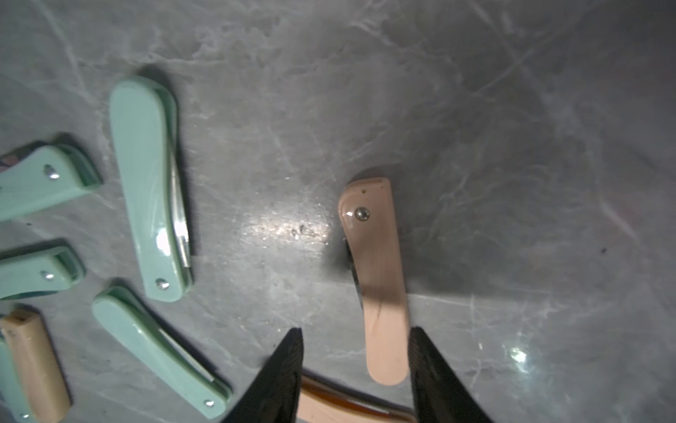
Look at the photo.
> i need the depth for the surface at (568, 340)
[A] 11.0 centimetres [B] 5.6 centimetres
A
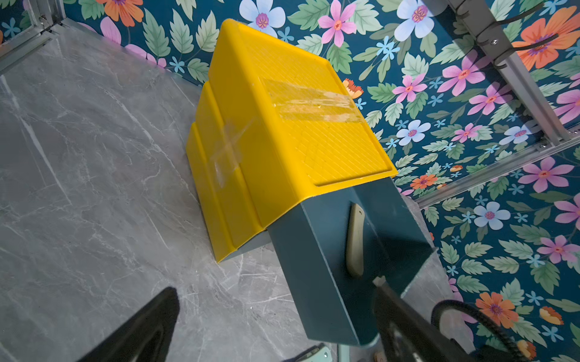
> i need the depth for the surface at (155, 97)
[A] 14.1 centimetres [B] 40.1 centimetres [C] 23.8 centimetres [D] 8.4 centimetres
B
